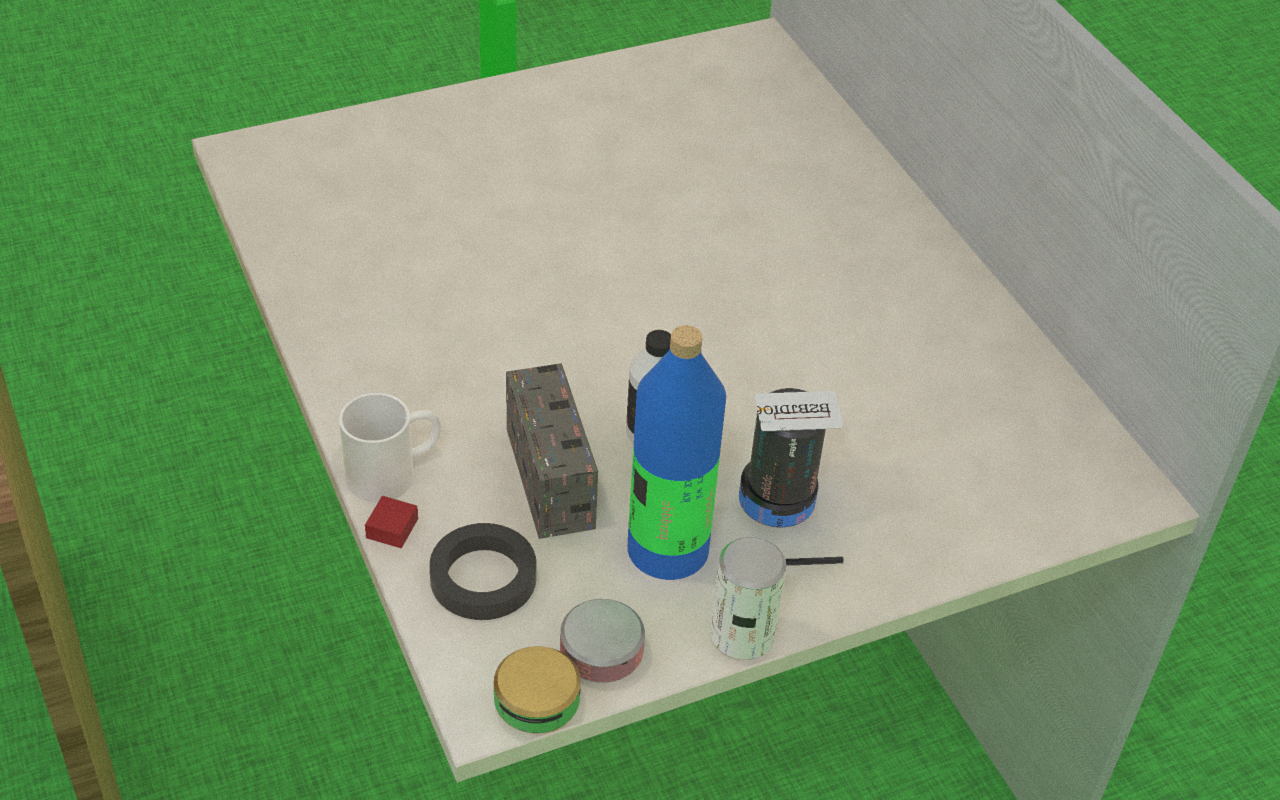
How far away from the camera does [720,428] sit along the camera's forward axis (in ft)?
5.701

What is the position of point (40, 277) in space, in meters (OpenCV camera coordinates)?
(-1.101, -0.225, 3.246)

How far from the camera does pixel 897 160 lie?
2.394 meters

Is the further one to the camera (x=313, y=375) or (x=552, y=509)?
(x=313, y=375)

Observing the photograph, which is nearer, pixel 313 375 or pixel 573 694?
pixel 573 694

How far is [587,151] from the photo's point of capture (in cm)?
238.1

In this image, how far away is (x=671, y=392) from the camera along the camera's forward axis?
1692mm

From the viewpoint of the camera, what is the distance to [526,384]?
192.9 centimetres

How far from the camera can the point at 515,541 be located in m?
1.861

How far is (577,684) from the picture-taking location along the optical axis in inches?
67.85

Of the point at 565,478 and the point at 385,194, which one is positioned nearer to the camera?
the point at 565,478

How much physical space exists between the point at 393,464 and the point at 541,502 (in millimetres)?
168

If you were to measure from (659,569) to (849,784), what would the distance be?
0.847m

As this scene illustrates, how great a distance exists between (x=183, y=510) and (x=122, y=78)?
123.4 centimetres

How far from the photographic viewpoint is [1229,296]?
5.963 ft

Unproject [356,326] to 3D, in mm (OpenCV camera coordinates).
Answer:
(-340, -88, 2118)

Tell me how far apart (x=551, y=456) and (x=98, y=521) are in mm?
1264
